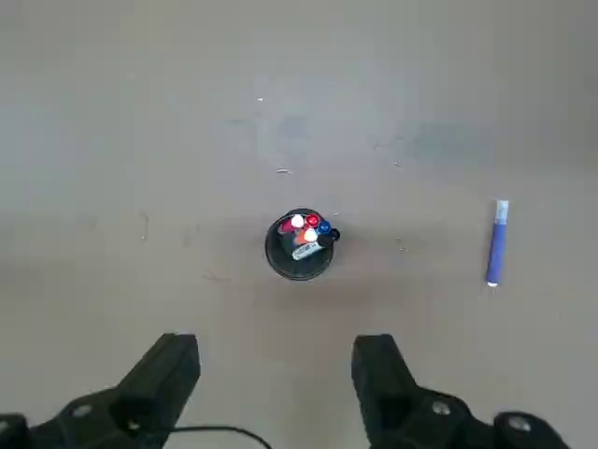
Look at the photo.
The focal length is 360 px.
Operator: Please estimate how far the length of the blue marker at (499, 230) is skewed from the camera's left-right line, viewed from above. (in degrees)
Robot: Around 88 deg.
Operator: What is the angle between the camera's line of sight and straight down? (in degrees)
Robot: Around 9 deg.
